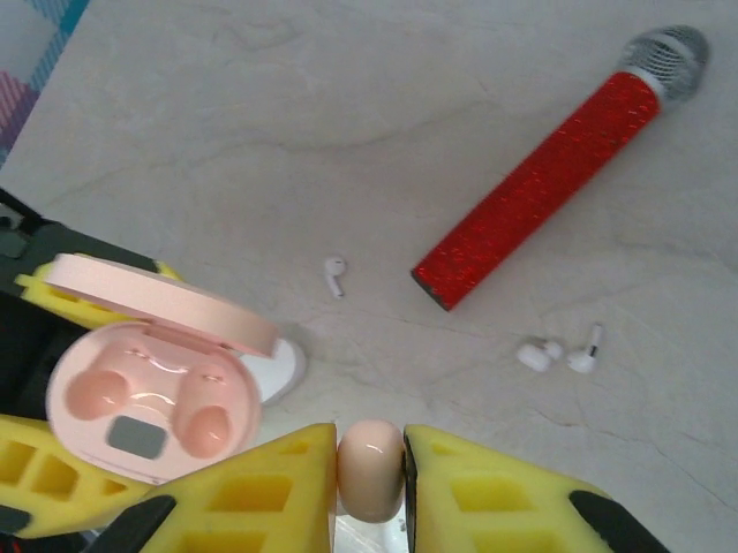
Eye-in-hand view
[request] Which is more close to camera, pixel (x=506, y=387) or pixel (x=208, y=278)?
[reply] Pixel (x=506, y=387)
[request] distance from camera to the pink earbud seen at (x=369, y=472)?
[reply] 0.086 m
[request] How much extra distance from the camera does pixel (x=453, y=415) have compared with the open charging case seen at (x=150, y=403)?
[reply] 0.182 m
